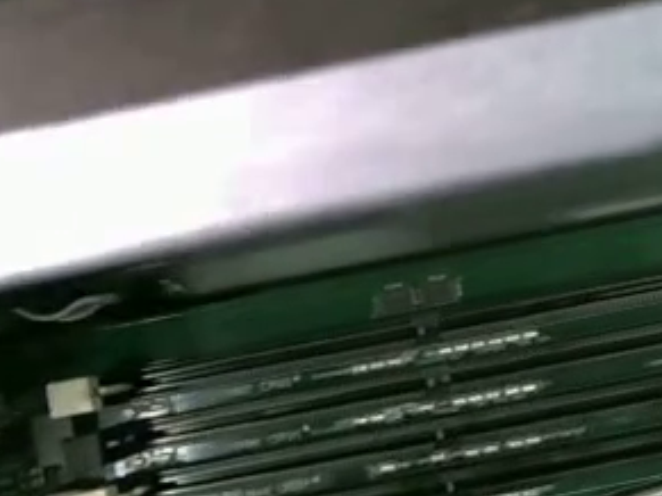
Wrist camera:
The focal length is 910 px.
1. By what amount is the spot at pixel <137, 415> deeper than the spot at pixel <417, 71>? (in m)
0.150
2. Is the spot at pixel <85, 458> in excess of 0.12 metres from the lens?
Yes
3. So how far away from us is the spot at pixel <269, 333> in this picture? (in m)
0.182
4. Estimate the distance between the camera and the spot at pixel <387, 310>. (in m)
0.178
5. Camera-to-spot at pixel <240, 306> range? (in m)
0.184
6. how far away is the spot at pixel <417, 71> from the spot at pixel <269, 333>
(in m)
0.153
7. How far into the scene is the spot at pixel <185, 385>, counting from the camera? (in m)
0.183
